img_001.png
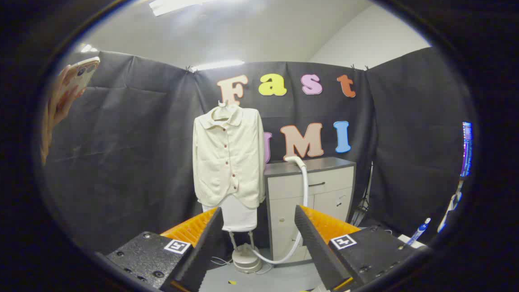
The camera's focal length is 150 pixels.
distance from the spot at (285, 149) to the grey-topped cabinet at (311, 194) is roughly 49.7 centimeters
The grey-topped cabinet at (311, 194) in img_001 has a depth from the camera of 71.8 centimeters.
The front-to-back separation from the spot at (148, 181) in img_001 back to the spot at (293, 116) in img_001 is 48.8 centimeters.
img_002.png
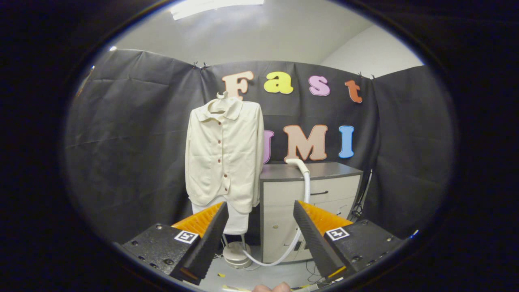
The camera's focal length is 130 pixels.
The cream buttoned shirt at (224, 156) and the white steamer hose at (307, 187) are 40.8 centimeters apart.
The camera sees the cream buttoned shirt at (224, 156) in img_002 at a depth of 60.3 centimeters.
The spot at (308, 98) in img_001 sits 110.8 centimeters from the camera.
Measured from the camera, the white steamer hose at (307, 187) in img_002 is 52.1 centimeters away.
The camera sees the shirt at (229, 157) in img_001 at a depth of 77.0 centimeters.
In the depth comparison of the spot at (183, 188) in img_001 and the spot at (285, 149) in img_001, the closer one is the spot at (183, 188) in img_001.
